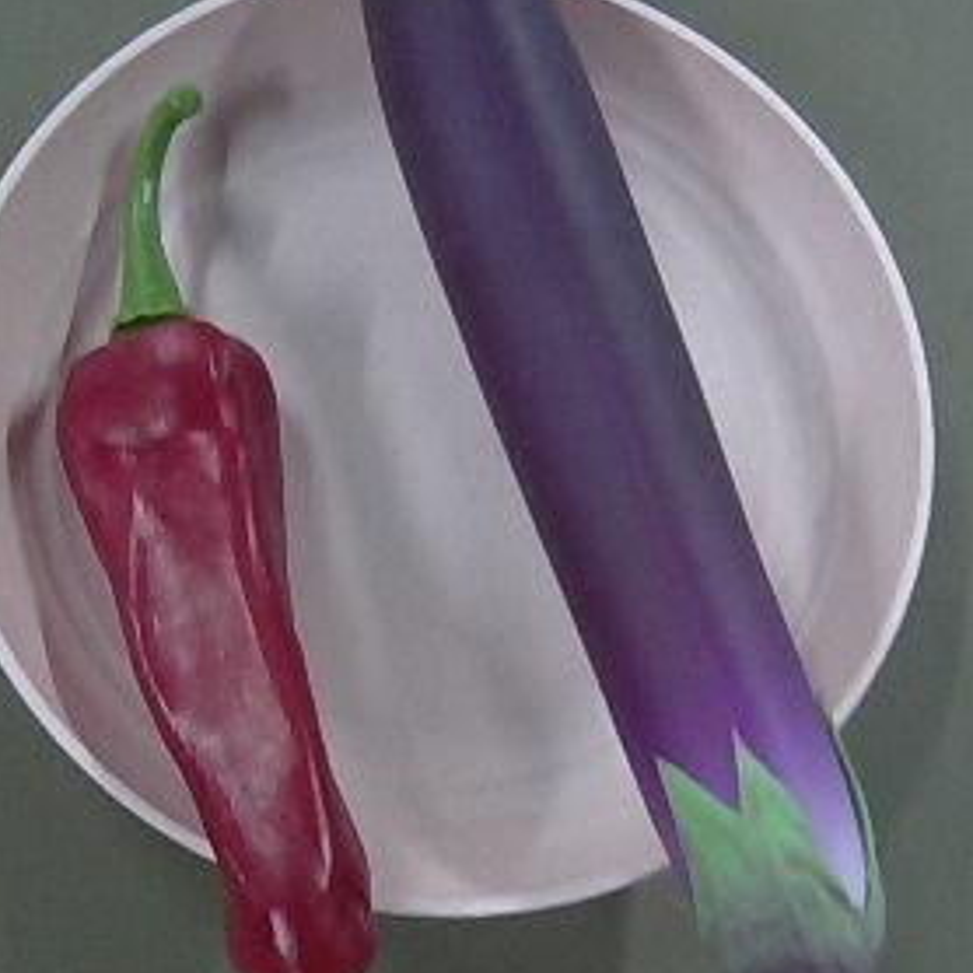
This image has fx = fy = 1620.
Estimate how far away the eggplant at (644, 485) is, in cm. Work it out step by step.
Actual size ≈ 3.7 cm
Endpoints: (536, 527), (725, 455)
Size in the image = sqrt((725 - 536)^2 + (527 - 455)^2) = 202 px
Depth = focal length * actual size / size in the image = 1620 * 3.7 / 202 = 29.7 cm
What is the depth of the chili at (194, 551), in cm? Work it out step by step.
Actual size ≈ 3.5 cm
Endpoints: (102, 570), (284, 533)
Size in the image = sqrt((284 - 102)^2 + (570 - 533)^2) = 186 px
Depth = focal length * actual size / size in the image = 1620 * 3.5 / 186 = 30.5 cm
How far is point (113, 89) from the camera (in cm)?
32.5
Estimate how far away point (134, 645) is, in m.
0.305
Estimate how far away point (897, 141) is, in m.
0.376
